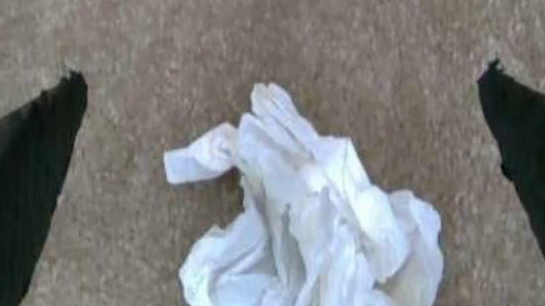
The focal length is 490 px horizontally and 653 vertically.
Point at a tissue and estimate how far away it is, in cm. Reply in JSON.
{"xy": [296, 291], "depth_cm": 16.4}
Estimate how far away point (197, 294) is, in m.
0.165
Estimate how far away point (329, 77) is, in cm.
19.5
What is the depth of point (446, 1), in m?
0.203
